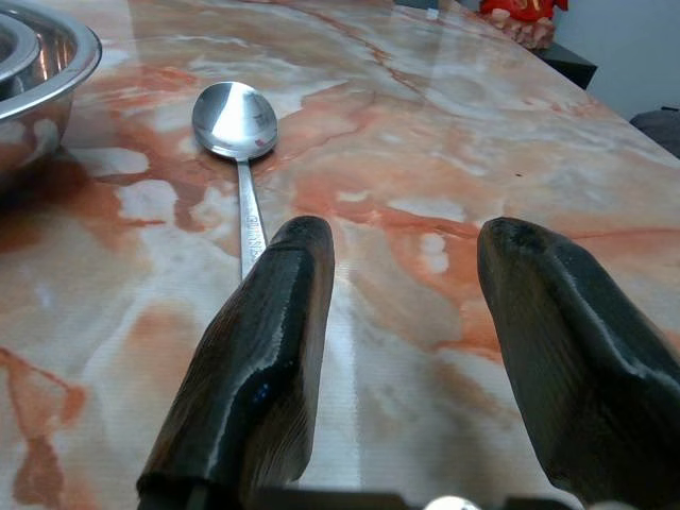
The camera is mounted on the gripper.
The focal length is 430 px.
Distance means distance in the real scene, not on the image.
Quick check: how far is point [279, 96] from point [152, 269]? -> 17.2 centimetres
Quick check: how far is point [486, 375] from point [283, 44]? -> 35.0 centimetres
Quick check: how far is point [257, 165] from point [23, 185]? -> 9.0 centimetres
